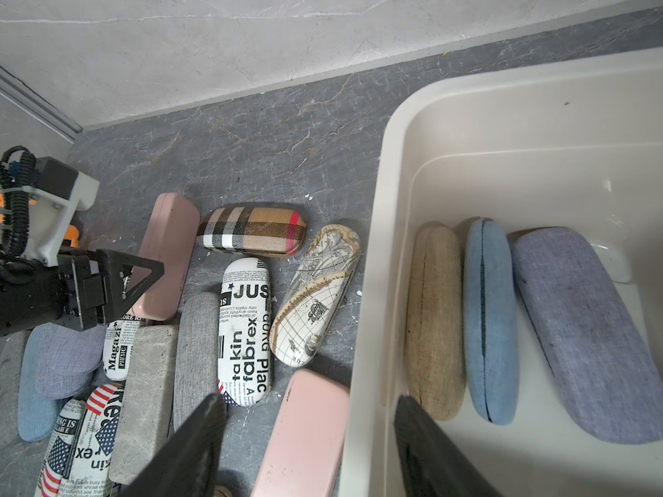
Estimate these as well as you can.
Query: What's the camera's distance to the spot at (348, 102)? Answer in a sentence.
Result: That's 16.9 in.
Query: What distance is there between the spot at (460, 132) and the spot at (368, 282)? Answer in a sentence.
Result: It's about 4.9 in.
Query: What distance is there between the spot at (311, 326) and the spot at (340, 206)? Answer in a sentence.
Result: That's roughly 6.1 in.
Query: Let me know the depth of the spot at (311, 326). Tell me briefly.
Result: 11.4 in, roughly.
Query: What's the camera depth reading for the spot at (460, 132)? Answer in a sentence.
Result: I'd estimate 7.8 in.
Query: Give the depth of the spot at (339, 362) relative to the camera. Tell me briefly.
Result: 12.0 in or so.
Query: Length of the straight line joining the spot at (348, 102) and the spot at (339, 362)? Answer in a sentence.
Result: They're about 13.7 in apart.
